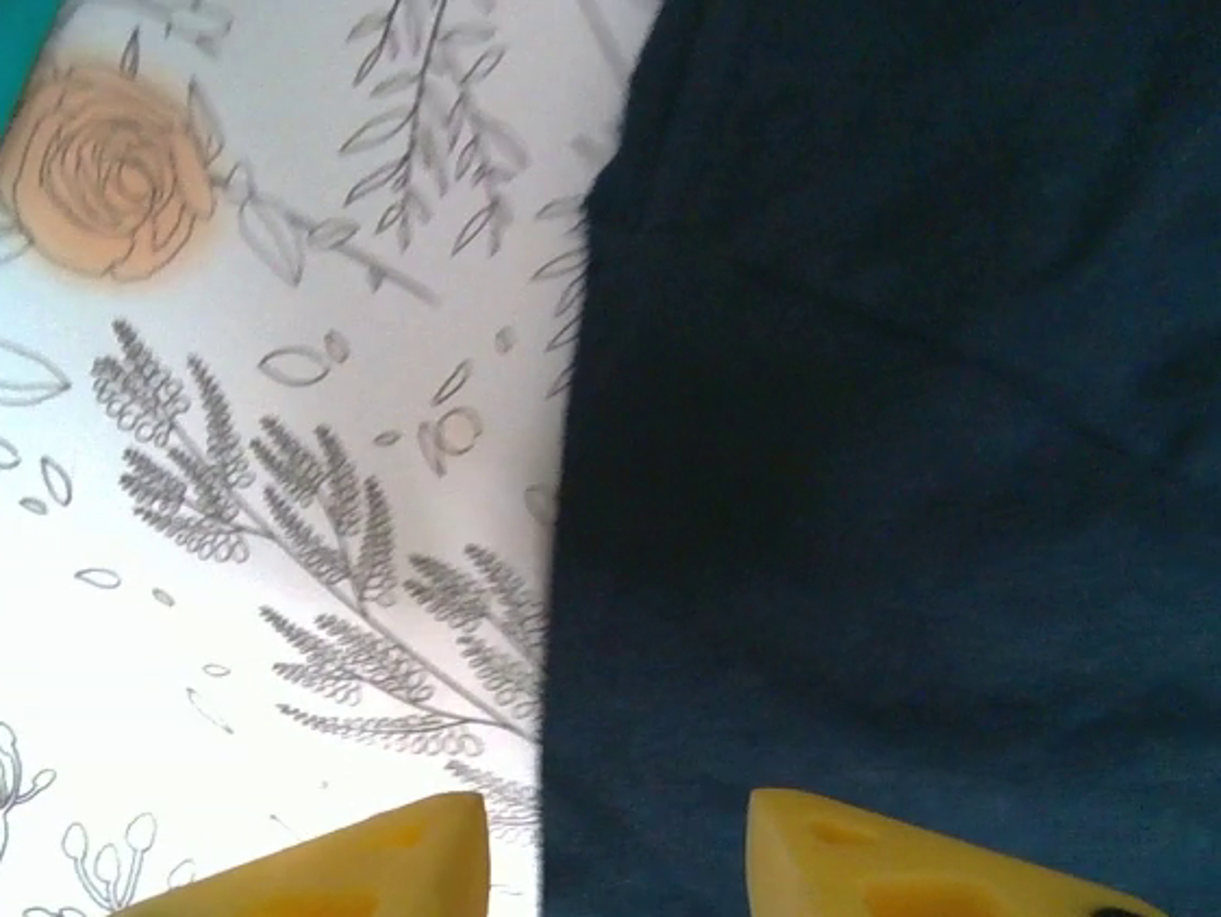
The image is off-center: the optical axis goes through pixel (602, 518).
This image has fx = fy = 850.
Hey, could you tell me where the orange rose sits relative to the gripper camera? Give me x, y, z in cm, with the axes defined as x forward, y left, z up.
(11.0, 6.6, 4.6)

